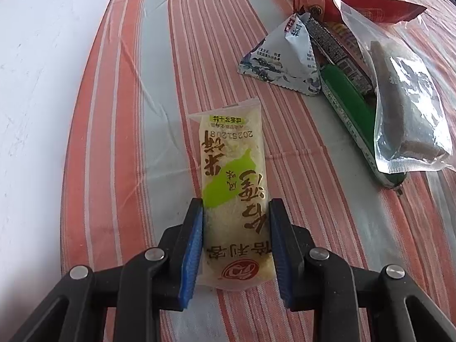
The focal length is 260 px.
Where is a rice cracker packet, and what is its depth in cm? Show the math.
Location: (232, 184)
Edges: (201, 197), (269, 193)
Apparent span = sqrt((269 - 201)^2 + (197 - 193)^2) = 68 px
Real span ≈ 3.1 cm
Depth = focal length * real span / apparent span = 260 * 3.1 / 68 = 11.9 cm
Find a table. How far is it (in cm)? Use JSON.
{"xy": [158, 56], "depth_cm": 18.4}
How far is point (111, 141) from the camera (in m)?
0.143
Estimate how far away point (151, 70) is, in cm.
17.5
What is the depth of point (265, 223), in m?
0.109
